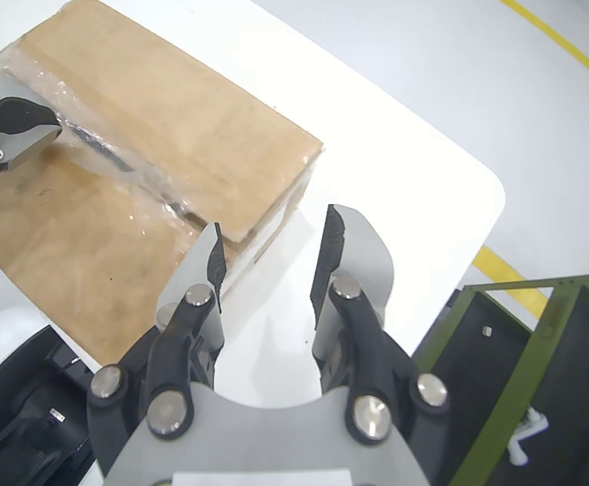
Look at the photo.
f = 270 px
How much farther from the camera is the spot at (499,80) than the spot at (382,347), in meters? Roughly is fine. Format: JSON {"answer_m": 1.19}
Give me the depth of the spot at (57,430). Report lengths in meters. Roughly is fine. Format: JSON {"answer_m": 0.58}
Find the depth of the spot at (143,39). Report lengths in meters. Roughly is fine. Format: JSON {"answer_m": 0.24}
